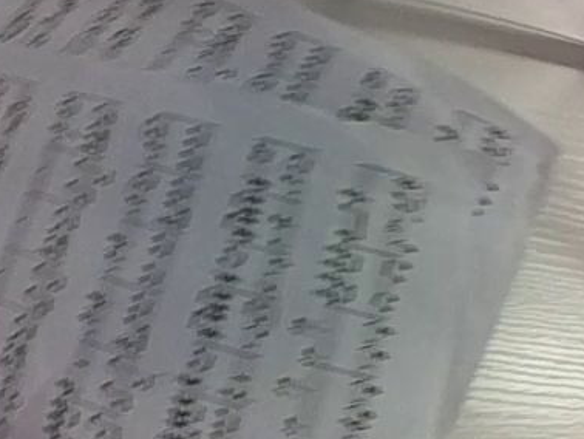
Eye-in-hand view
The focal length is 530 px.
What's the depth to the point at column 442, row 311 in inches?
Answer: Approximately 7.5 in
Estimate the distance between the camera and the point at column 370, row 331. Give it in inches.
Answer: Approximately 7.4 in
How far into the scene is the point at column 544, row 73, counting from the camera in inches?
Answer: Approximately 9.2 in
Report the depth value at the point at column 204, row 156. Give it in inches.
Answer: Approximately 8.2 in
Compute the depth of the point at column 212, row 45 in camera coordinates. Give it in inches.
Answer: Approximately 9.0 in
Is the gap between the camera and the point at column 543, row 36 smaller than 4 in?
Answer: No
